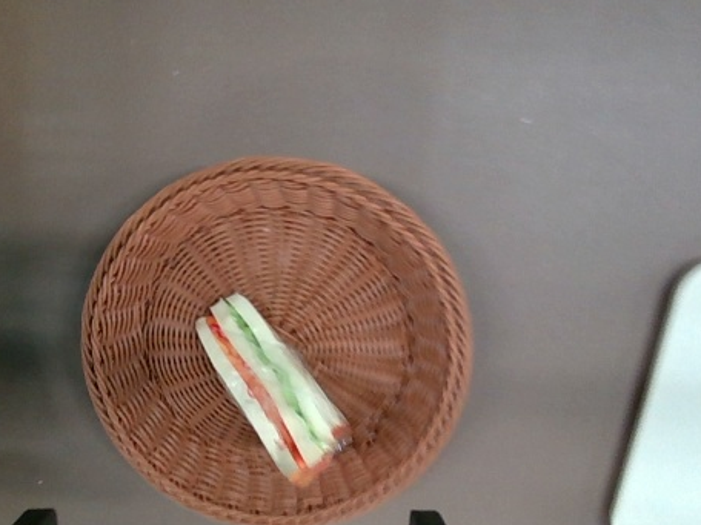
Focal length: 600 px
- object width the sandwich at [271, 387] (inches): 2
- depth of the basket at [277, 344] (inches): 17
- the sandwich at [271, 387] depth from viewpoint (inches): 17
